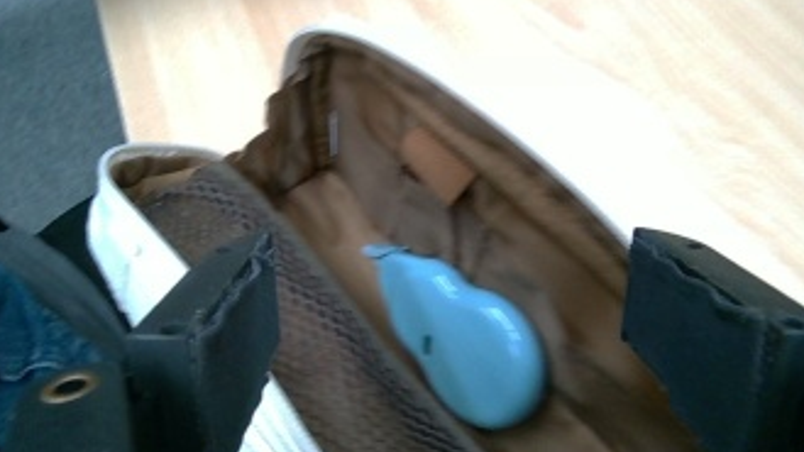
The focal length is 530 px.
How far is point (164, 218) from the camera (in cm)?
17.9
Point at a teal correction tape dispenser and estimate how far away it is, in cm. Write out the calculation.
Location: (467, 338)
Opposite edges: (412, 254), (525, 420)
Apparent size = sqrt((525 - 412)^2 + (420 - 254)^2) = 201 px
Actual size ≈ 7.3 cm
Distance = focal length * actual size / apparent size = 530 * 7.3 / 201 = 19.2 cm
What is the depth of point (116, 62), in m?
0.30
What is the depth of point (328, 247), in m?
0.24
